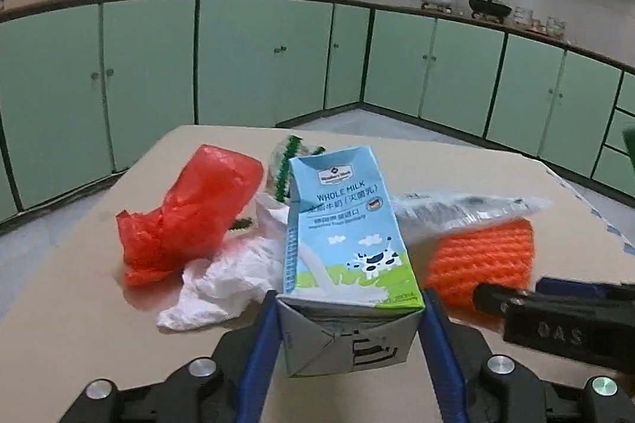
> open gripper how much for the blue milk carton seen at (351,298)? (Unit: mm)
47 millimetres
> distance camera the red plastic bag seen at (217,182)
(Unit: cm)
20.5 centimetres
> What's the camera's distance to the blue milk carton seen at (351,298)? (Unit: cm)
11.4 centimetres
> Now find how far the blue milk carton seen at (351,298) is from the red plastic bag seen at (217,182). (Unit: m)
0.129 metres
